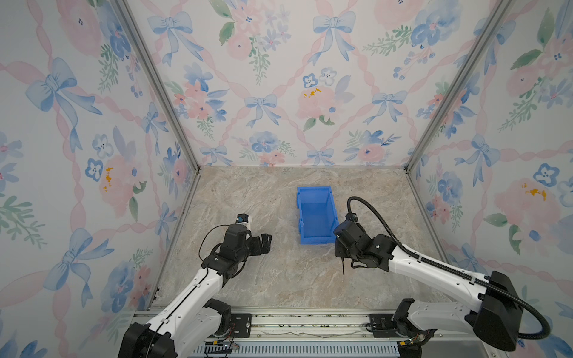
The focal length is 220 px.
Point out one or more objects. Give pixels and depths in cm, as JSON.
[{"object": "blue plastic bin", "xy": [317, 217], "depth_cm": 104.7}]
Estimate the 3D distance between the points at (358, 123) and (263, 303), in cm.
87.1
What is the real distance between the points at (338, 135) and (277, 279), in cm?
72.6
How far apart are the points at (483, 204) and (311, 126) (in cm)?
73.8
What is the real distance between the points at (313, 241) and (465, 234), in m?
0.575
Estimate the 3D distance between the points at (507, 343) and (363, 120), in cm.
88.1
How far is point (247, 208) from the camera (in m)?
1.060
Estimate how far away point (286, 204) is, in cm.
107.3
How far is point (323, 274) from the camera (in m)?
0.871
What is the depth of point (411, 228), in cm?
99.1
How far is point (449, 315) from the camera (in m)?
0.523
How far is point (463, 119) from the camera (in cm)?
88.6
